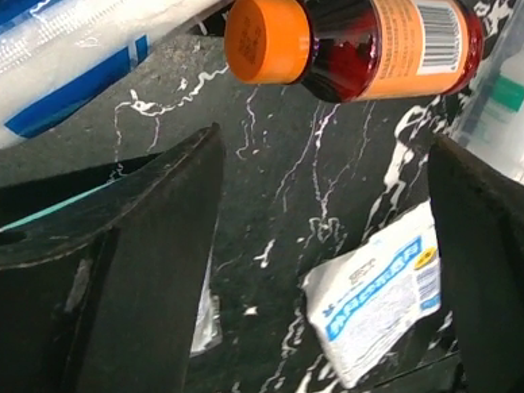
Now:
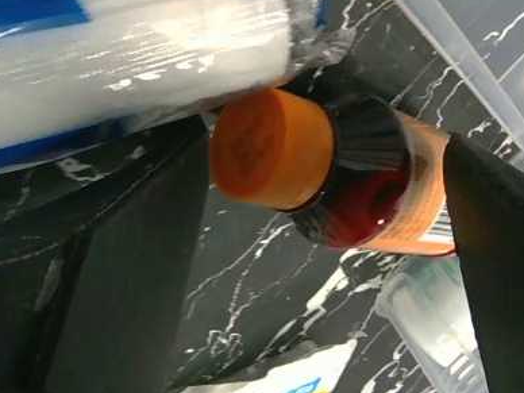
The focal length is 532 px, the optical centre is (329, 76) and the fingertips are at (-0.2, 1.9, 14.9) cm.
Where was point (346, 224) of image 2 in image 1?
[345, 77]
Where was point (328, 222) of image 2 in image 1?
[330, 80]
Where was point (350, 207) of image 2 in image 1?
[342, 64]
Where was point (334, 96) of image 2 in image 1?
out of view
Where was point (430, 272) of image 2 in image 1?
[481, 123]
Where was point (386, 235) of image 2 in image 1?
[384, 75]
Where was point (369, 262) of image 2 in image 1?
[424, 131]
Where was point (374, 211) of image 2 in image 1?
[363, 60]
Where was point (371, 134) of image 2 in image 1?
[341, 7]
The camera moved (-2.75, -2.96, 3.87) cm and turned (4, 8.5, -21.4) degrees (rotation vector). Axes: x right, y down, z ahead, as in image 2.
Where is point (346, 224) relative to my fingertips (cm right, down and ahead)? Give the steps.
In image 1: (345, 77)
Lens distortion: small
Without the rotation = (345, 77) rotated by (-4, -8.5, 21.4) degrees = (259, 105)
Disparity in y = 105 - 224 = -119 px
Pixels from centre = 105 - 76 = 29 px
Depth = (focal length × move down - pixels from centre × move ahead) / disparity = (532 × (-2.96) - 29 × 3.87) / (-119) = (-1574.72 - 112.23) / (-119) = -1686.95 / (-119) = 14.2 cm
Right of the camera = (x - centre x) × depth / focal length = (346 - 329) × 14.2 / 532 = 0.5 cm
Down from the camera = (y - centre y) × depth / focal length = (224 - 76) × 14.2 / 532 = 4.0 cm
From the fingertips = (right, down, depth) - fingertips = (0.5, 4.0, 14.2) - (-0.2, 1.9, 14.9) = (0.7, 2.1, -0.7) cm
Between the fingers? yes
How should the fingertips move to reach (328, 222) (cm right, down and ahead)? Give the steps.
In image 1: (330, 80)
Lens distortion: small
Without the rotation = (330, 80) rotated by (-4, -8.5, 21.4) degrees = (244, 102)
Disparity in y = 102 - 222 = -120 px
Pixels from centre = 102 - 76 = 26 px
Depth = (focal length × move down - pixels from centre × move ahead) / disparity = (532 × (-2.96) - 26 × 3.87) / (-120) = (-1574.72 - 100.62) / (-120) = -1675.34 / (-120) = 14.0 cm
Right of the camera = (x - centre x) × depth / focal length = (328 - 329) × 14.0 / 532 = 0.0 cm
Down from the camera = (y - centre y) × depth / focal length = (222 - 76) × 14.0 / 532 = 3.8 cm
From the fingertips = (right, down, depth) - fingertips = (0.0, 3.8, 14.0) - (-0.2, 1.9, 14.9) = (0.2, 1.9, -0.9) cm
Between the fingers? yes
